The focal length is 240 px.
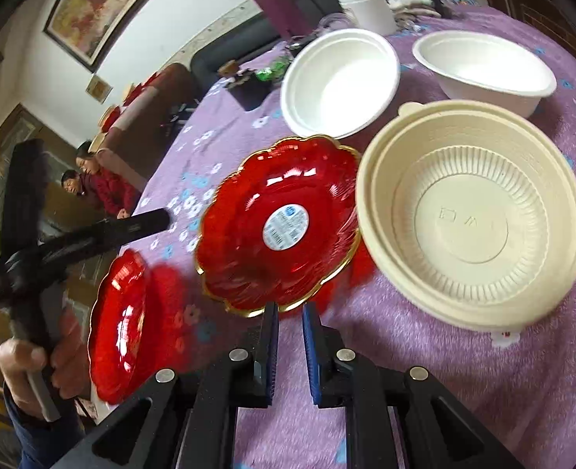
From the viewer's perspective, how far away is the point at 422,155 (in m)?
0.141

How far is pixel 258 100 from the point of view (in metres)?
0.354

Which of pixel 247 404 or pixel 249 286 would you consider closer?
pixel 247 404

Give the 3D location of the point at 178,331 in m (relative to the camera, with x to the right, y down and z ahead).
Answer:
(-0.112, 0.098, 0.212)

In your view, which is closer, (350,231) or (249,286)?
(350,231)

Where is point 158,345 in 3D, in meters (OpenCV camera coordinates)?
(-0.133, 0.112, 0.201)

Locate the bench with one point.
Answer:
[492,392]

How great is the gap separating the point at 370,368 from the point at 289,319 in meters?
0.100

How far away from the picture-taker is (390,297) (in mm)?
134

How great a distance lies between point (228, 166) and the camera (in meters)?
0.302

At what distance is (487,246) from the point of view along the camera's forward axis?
0.369 ft

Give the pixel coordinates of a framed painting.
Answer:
[96, 11]

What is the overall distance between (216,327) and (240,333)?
29 millimetres

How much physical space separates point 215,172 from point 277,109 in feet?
0.410

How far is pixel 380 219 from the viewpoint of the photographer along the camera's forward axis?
12.4 cm

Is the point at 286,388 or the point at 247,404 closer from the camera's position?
the point at 247,404

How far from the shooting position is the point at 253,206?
23.1 centimetres

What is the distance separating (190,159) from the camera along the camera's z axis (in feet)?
1.257

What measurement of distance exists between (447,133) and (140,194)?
5.498 ft
